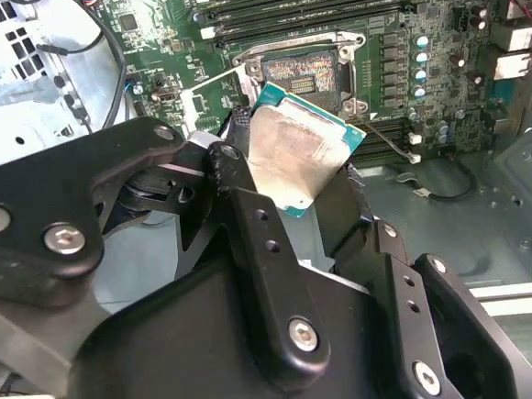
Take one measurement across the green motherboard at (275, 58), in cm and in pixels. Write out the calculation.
Actual size: about 29.8 cm
Edges: (126, 58), (531, 58)
Size in the image = 531 - 126 = 405 px
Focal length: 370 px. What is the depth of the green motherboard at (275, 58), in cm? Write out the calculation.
Distance from the camera = focal length * actual size / size in the image = 370 * 29.8 / 405 = 27.2 cm
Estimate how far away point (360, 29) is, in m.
0.270
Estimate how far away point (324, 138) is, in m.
0.141
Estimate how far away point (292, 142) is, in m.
0.142
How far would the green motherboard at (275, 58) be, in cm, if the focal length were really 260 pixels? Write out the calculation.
Distance from the camera = focal length * actual size / size in the image = 260 * 29.8 / 405 = 19.1 cm
